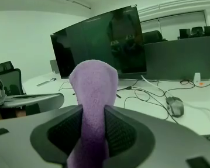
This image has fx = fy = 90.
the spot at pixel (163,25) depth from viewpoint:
2.440 metres
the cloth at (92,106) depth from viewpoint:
0.109 metres
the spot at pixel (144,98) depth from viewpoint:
0.438 metres
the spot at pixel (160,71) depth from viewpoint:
0.521 metres
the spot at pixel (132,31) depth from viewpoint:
0.378 metres
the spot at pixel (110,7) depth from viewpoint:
2.734 metres
